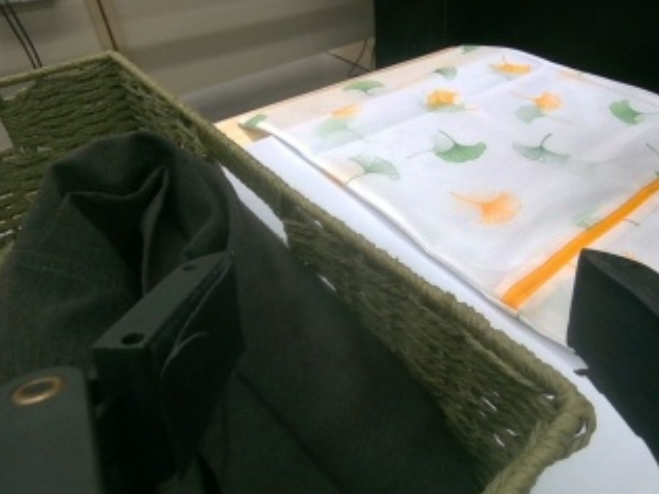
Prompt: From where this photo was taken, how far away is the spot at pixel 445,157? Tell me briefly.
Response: Looking through the camera, the spot at pixel 445,157 is about 43.7 cm away.

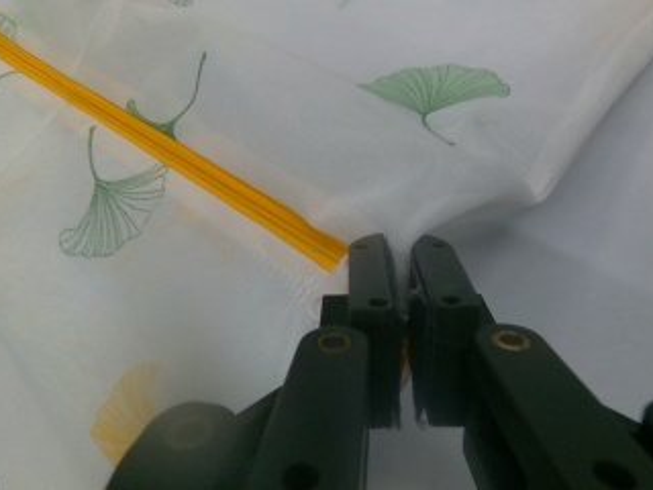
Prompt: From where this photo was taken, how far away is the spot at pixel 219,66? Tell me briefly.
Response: Looking through the camera, the spot at pixel 219,66 is about 19.6 cm away.

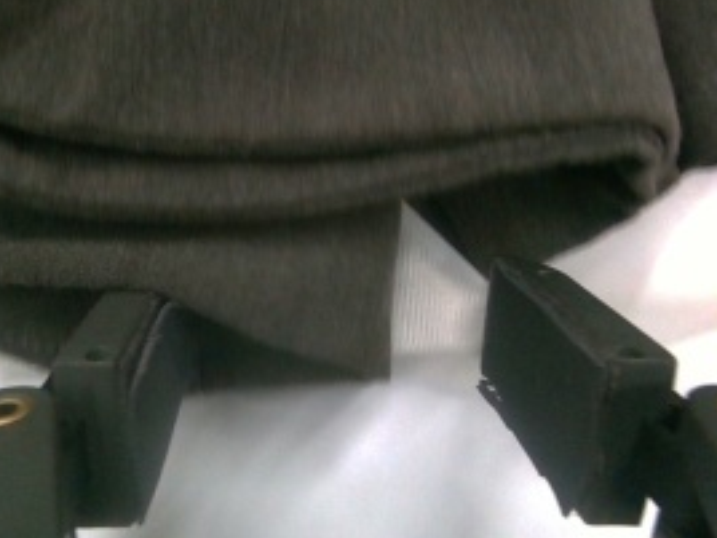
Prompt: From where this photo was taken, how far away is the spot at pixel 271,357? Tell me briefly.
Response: Looking through the camera, the spot at pixel 271,357 is about 10.6 cm away.

